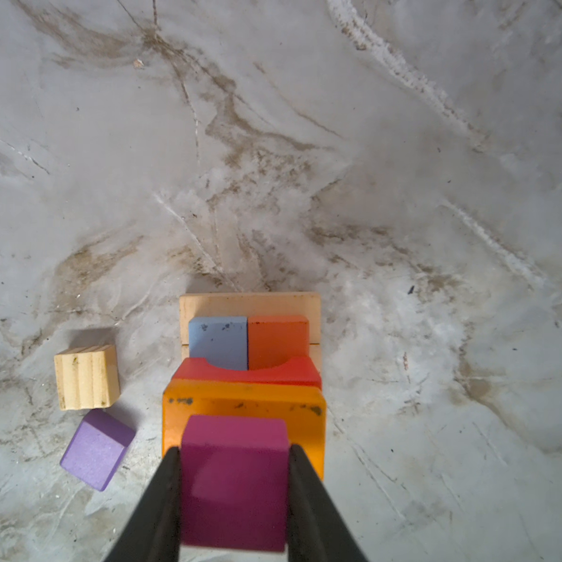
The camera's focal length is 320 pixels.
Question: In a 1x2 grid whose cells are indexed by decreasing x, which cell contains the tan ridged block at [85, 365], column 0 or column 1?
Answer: Column 1

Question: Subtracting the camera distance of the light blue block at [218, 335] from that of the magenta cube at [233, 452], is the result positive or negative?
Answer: Negative

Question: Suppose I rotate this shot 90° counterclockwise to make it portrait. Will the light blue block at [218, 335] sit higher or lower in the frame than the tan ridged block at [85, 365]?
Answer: Higher

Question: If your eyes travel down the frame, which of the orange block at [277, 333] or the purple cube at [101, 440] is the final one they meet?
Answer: The purple cube

